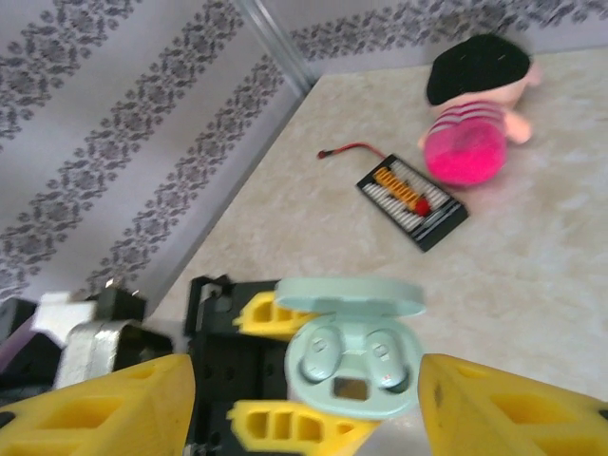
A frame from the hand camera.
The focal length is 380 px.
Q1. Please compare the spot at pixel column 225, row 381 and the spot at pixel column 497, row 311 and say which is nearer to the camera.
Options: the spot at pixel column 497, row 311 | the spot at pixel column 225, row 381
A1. the spot at pixel column 225, row 381

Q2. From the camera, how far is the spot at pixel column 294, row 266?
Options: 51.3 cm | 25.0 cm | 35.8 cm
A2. 51.3 cm

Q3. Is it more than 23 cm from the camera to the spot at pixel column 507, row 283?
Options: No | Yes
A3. Yes

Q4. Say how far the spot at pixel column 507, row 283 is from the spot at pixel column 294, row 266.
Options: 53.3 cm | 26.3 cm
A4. 26.3 cm

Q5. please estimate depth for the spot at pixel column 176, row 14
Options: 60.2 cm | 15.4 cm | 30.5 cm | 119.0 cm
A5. 60.2 cm

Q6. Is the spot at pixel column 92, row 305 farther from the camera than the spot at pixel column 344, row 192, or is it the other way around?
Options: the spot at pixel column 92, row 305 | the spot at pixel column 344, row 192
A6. the spot at pixel column 344, row 192

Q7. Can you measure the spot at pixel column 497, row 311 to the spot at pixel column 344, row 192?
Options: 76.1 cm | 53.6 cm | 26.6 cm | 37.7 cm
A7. 26.6 cm

